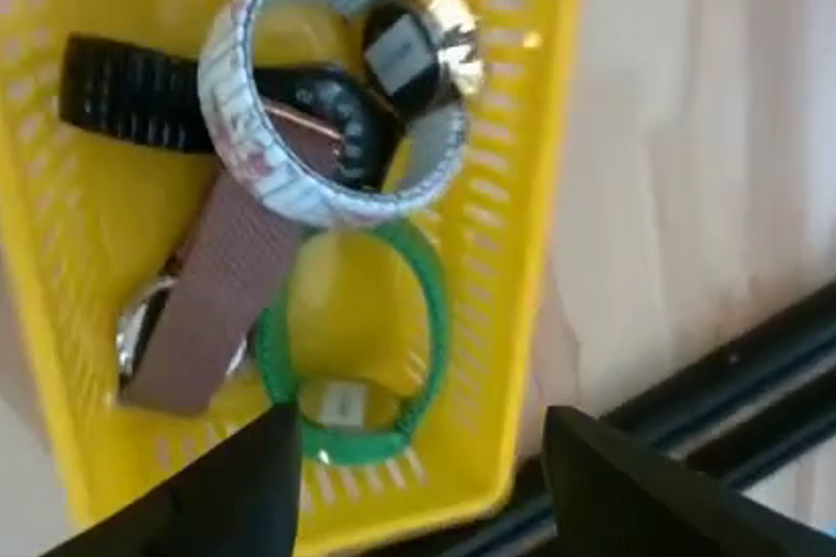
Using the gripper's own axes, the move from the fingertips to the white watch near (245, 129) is 3.3 centimeters to the left, 4.5 centimeters up and 3.6 centimeters forward.
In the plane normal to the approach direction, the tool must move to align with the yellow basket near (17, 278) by 7.3 centimeters to the left and 2.1 centimeters up.
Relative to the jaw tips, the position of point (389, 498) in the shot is lower.
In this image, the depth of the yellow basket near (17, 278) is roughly 11.9 centimeters.
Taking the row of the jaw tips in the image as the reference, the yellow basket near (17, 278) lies above it.
